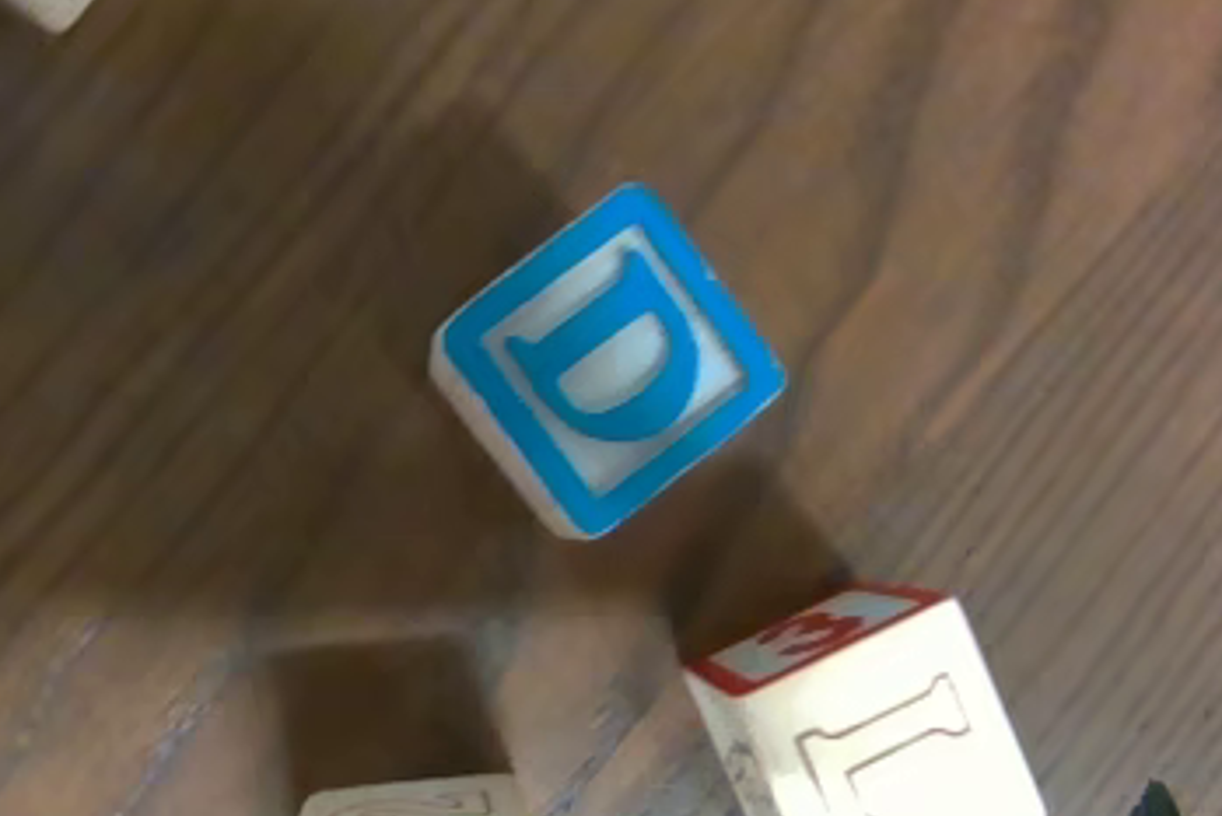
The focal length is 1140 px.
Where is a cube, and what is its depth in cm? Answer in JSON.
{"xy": [607, 369], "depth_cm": 13.1}
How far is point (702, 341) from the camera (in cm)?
13.2
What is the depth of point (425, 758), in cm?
16.2
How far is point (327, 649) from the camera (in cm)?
16.1
